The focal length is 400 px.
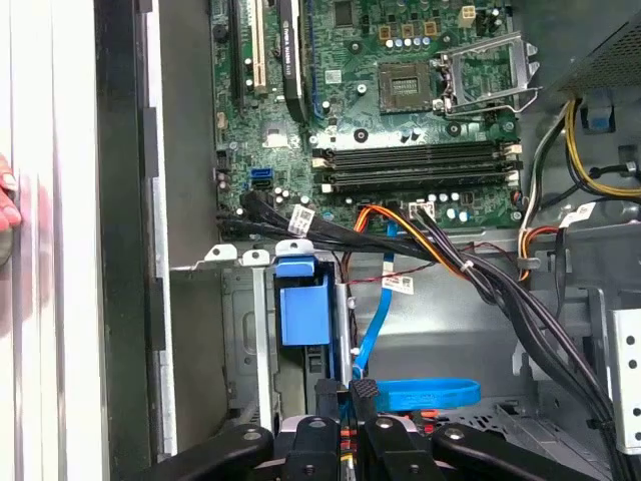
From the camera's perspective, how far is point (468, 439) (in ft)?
0.35

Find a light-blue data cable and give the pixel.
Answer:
(426,394)

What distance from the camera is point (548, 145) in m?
0.31

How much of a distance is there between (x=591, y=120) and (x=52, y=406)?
52.6 centimetres

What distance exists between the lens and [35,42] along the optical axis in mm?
370

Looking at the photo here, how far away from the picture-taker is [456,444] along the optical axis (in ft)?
0.34

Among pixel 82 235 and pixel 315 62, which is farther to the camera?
pixel 82 235

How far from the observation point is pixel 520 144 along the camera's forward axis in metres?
0.30

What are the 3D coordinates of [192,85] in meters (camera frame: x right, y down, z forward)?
(-0.087, -0.111, 0.275)

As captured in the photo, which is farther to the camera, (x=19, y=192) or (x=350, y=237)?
(x=19, y=192)

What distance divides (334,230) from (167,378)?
130 millimetres

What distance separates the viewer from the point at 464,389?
17.9cm

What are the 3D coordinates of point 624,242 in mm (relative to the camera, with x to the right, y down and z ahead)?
(159, -1, 204)

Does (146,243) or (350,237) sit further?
(350,237)

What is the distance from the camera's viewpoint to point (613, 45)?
0.750ft

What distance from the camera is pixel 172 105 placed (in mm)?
230

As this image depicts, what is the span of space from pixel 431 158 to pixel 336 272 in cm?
16.5

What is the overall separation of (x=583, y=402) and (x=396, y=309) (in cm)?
15.4
